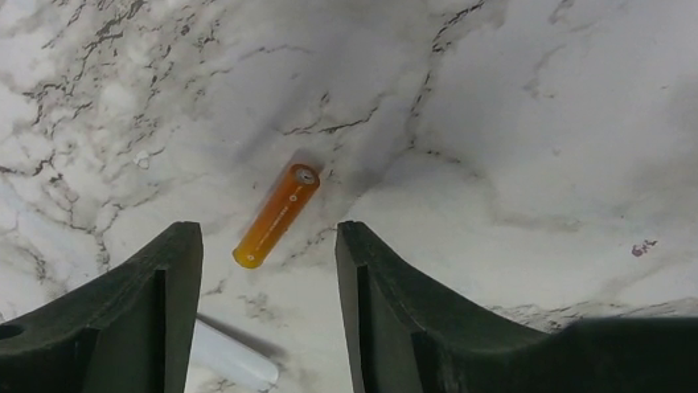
side-to-side offset of the small orange-copper cylindrical battery seen at 296,187 from fingertips 0.3 inches to the right.
How much more forward travel do the fingers need to be level with the small orange-copper cylindrical battery seen at 296,187? Approx. 0.6 inches.
